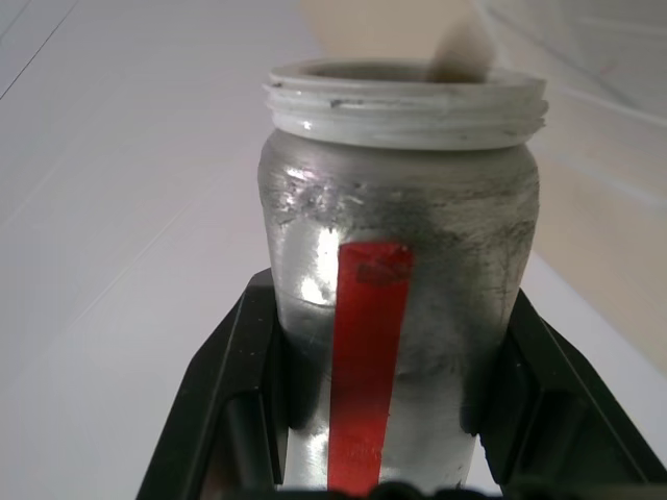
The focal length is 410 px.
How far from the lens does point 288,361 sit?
2.81 inches

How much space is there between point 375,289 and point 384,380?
1.7 cm

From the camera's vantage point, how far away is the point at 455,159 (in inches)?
2.19

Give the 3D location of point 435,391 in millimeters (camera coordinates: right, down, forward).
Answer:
(16, 23, 66)

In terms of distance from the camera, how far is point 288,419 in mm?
75

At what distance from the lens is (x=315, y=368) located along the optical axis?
0.067 meters

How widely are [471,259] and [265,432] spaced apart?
1.58 inches

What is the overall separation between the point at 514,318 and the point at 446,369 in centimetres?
1.8

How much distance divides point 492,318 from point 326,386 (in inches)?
1.12

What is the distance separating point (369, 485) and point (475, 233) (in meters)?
0.052

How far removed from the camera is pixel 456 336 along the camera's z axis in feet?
0.202

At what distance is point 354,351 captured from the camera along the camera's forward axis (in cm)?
6.2

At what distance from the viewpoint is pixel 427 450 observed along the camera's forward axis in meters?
0.073

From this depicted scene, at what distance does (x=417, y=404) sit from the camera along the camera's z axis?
0.220ft

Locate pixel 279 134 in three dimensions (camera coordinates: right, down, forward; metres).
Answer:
(-0.008, -0.018, 0.062)

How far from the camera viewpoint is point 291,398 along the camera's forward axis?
0.243 feet

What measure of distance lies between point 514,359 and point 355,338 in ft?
0.089

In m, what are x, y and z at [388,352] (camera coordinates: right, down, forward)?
(0.008, 0.015, 0.061)
